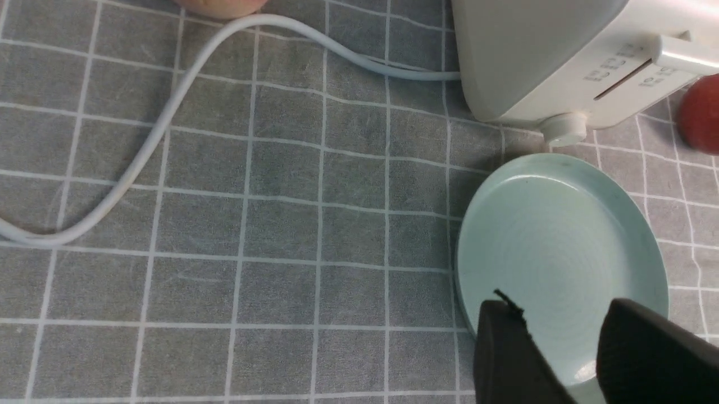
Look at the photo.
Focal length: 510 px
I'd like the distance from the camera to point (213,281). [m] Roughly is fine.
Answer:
Approximately 0.30 m.
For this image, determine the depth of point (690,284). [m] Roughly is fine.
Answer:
Approximately 0.47 m.
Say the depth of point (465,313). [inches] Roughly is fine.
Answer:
Approximately 14 in.
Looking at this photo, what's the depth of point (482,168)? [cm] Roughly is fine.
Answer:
Approximately 40 cm.
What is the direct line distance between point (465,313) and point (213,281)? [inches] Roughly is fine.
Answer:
Approximately 7 in.
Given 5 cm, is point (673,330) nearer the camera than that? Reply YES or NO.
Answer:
NO.
